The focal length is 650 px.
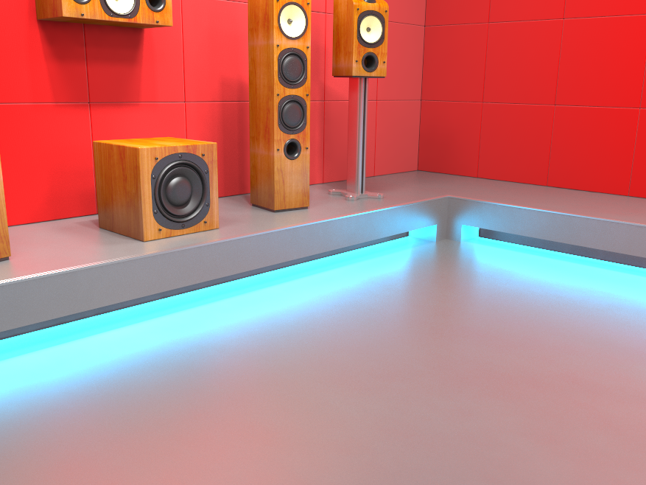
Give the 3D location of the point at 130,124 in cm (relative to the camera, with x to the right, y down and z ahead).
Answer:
(-89, -55, 307)

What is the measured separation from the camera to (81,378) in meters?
1.92

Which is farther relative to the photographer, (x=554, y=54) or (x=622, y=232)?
(x=554, y=54)

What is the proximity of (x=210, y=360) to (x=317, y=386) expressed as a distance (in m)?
0.38

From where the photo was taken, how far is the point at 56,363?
203 cm

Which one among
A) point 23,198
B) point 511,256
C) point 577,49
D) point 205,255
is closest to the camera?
point 205,255

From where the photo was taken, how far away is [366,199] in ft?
11.6

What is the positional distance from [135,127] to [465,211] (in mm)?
1794

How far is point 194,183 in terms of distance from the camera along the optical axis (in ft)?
8.70

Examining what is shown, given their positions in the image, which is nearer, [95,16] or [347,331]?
[347,331]

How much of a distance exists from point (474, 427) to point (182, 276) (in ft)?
4.12

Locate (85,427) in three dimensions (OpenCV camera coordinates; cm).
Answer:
(-60, 47, 165)

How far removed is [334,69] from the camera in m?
3.51

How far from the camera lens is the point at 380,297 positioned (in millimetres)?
2697

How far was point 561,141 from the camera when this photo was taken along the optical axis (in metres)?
4.00

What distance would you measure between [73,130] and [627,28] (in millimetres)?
2975

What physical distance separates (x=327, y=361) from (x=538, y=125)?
2.67 m

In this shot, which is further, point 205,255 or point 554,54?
point 554,54

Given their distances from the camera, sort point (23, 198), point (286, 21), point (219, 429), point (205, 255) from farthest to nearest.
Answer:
point (286, 21) > point (23, 198) > point (205, 255) > point (219, 429)

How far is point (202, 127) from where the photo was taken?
3.36m

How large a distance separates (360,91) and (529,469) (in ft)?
7.79

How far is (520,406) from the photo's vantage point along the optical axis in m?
1.78

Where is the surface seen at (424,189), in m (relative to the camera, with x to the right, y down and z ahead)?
(0.61, -0.32, 3.93)
